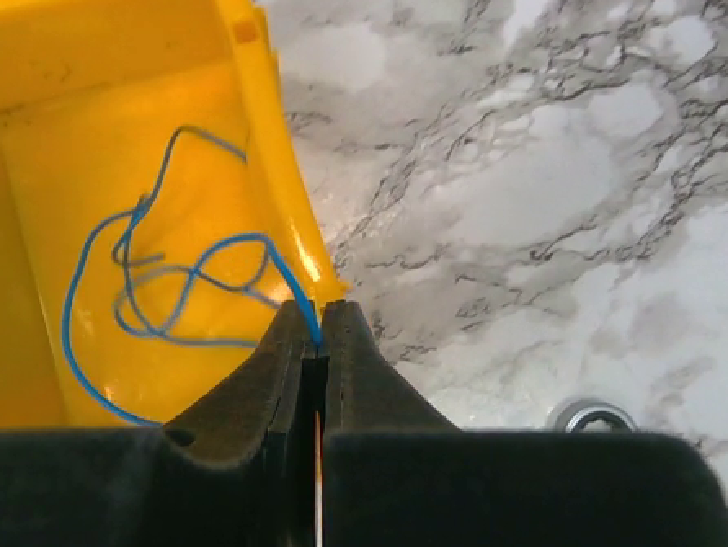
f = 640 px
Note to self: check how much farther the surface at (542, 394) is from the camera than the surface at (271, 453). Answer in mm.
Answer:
197 millimetres
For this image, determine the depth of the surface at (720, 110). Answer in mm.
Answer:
278 millimetres
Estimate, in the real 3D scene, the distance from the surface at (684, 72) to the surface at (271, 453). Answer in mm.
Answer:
280 millimetres
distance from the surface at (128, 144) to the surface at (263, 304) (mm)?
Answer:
85 millimetres
